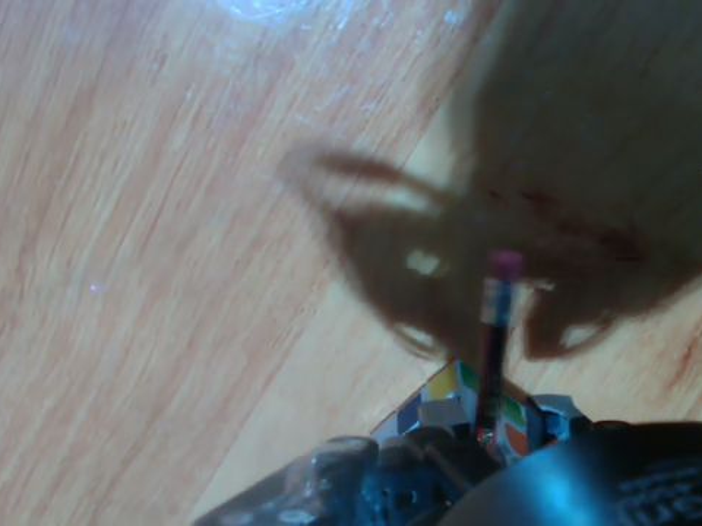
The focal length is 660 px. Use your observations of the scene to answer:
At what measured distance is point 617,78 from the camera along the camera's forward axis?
0.670 feet

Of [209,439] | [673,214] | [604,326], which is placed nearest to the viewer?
[673,214]

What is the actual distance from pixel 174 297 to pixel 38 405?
3.17 inches

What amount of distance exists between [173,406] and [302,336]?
6.4 centimetres

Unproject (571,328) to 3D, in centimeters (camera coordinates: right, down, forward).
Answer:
(8.4, 2.5, 24.9)

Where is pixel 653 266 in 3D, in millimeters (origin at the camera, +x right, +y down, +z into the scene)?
(109, 1, 236)

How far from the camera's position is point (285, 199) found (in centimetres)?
22.7

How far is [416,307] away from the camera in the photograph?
247 millimetres

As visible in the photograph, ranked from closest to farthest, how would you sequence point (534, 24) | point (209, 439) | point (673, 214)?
1. point (534, 24)
2. point (673, 214)
3. point (209, 439)

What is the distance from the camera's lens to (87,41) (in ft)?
0.671

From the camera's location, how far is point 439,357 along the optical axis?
25.8 centimetres

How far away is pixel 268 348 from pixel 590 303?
0.123 metres

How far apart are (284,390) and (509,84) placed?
5.74 inches

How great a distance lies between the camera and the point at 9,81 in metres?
0.211

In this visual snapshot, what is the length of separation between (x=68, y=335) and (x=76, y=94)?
9.5 centimetres

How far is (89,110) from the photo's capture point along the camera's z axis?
0.215 metres

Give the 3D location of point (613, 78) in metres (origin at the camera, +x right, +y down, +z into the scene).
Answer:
(0.082, -0.058, 0.204)

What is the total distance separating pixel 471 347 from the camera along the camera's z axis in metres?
0.255

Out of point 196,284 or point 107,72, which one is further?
point 196,284

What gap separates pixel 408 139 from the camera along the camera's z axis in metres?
0.216

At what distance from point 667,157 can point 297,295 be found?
137 millimetres

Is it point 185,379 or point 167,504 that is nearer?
point 185,379
